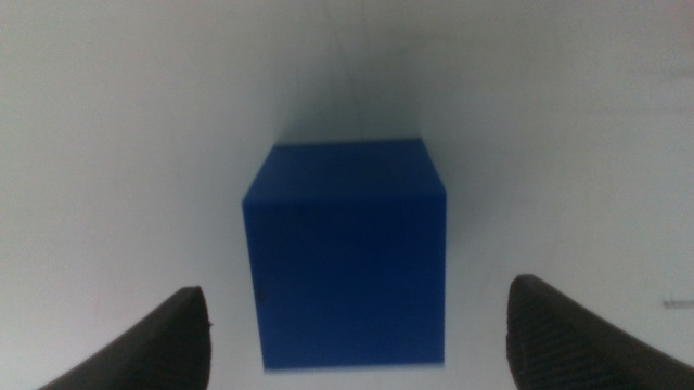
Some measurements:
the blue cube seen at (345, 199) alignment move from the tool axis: Left by 0.4 cm, up by 2.7 cm.
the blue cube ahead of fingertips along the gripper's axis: 1.3 cm.
